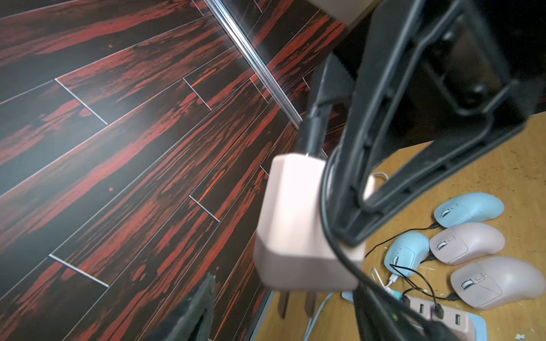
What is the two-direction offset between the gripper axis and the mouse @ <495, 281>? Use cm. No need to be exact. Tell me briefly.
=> Getting the TCP in line with the mouse @ <495, 281> takes 32 cm right and 18 cm down.
